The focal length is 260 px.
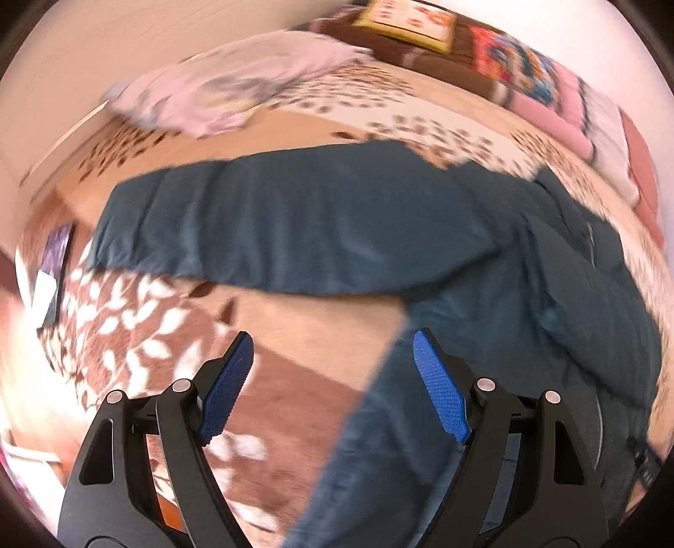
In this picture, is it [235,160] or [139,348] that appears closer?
[139,348]

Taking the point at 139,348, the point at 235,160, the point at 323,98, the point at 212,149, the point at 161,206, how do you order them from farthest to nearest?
1. the point at 323,98
2. the point at 212,149
3. the point at 235,160
4. the point at 161,206
5. the point at 139,348

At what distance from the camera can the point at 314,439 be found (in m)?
0.145

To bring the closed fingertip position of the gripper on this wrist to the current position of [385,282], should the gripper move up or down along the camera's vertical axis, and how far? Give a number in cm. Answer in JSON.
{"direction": "up", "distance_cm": 2.6}

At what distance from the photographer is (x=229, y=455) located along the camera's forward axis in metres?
0.134

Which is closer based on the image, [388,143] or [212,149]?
[388,143]

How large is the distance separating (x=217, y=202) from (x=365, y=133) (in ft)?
0.774

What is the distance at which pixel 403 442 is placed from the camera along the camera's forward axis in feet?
0.387

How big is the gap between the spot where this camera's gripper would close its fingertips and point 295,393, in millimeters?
63

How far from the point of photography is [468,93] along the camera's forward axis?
1.875 feet

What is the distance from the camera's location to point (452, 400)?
0.227ft

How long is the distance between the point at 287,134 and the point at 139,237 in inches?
9.26

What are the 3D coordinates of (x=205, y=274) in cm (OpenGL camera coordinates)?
(-10.3, -0.4, -19.0)

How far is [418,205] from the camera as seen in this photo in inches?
8.03

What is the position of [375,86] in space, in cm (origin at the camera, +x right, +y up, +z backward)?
(9.6, 42.0, -47.6)

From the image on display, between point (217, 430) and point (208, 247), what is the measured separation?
0.163m

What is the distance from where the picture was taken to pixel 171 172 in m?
0.230

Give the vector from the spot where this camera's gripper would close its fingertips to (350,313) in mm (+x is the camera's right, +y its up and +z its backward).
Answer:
(13, 2, -60)

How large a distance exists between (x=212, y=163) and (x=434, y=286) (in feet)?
0.824

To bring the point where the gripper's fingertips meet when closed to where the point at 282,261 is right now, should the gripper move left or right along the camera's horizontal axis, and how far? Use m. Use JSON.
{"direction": "left", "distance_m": 0.038}

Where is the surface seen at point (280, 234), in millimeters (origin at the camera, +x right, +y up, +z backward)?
(-42, 28, -202)

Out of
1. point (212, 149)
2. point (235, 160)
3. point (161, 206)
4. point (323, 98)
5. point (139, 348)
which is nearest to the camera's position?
point (139, 348)

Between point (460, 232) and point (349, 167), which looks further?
point (349, 167)

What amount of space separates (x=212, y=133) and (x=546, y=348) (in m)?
0.470

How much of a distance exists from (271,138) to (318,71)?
1.129 ft

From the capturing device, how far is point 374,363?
0.566 ft

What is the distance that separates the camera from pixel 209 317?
0.593ft
